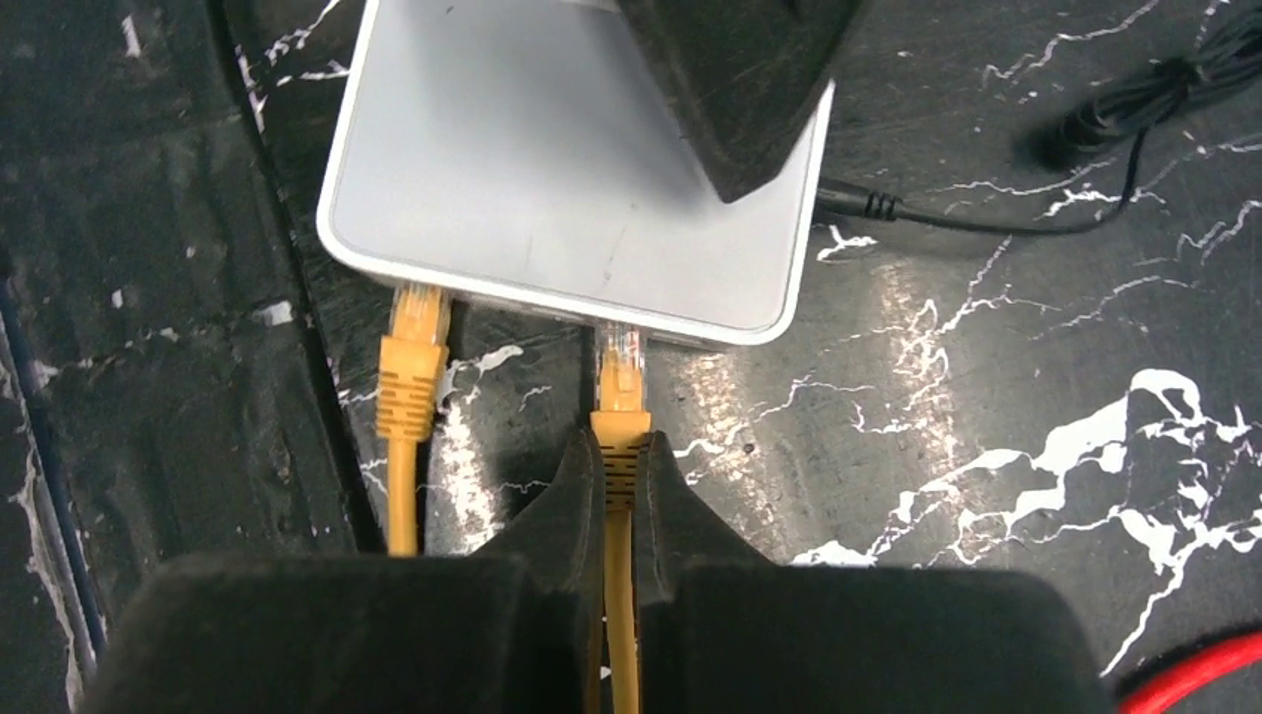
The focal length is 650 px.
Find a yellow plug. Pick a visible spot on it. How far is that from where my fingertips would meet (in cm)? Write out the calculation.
Where the fingertips would meet: pixel (598, 440), depth ≈ 14.9 cm
Yellow plug: pixel (414, 345), depth ≈ 13.7 cm
Forward = object depth - fingertip depth = 13.7 - 14.9 = -1.2 cm
Right of the fingertips ≈ -3.8 cm
Down from the fingertips ≈ -2.1 cm
Total distance = √(forward² + right² + down²) = √((-1.2)² + (-3.8)² + (-2.1)²) = 4.5 cm
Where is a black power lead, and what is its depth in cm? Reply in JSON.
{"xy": [1189, 82], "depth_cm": 16.4}
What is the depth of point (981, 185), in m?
0.170
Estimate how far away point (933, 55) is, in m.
0.170
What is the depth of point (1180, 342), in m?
0.173
